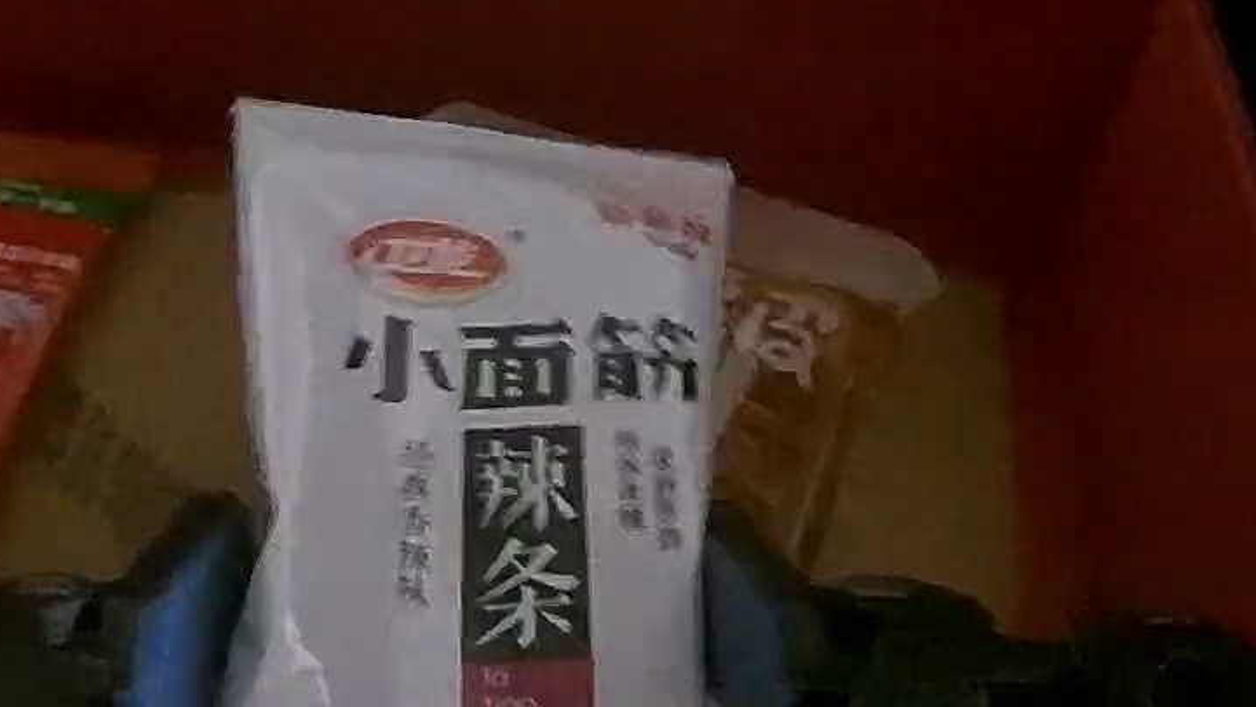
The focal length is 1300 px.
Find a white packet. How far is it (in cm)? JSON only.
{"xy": [479, 326], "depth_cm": 13.0}
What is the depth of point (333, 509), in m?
0.124
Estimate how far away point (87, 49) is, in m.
0.225
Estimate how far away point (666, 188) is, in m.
0.132
